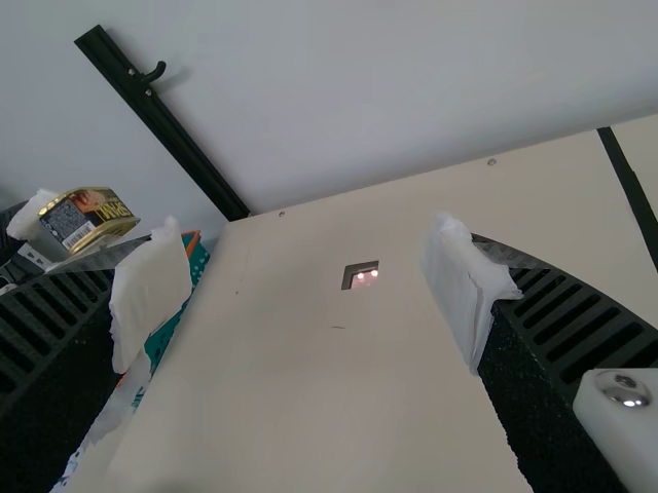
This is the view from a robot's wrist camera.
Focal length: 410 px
Question: For this image, determine the depth of the spot at pixel [24, 129]. In cm, please. A rough figure will do.
Answer: About 94 cm.

Question: Which object lies further away from the lens, the spot at pixel [4, 124] or the spot at pixel [626, 197]?
Answer: The spot at pixel [4, 124].

Question: The spot at pixel [183, 111] is how far from the camera in cm? A rough figure will do.
Answer: About 82 cm.

Question: Figure out whether the spot at pixel [128, 173] or the spot at pixel [390, 283] is nearer the camera.
Answer: The spot at pixel [390, 283].

Question: i need the depth for the spot at pixel [607, 240]
In cm, please. A rough figure will do.
Answer: About 50 cm.

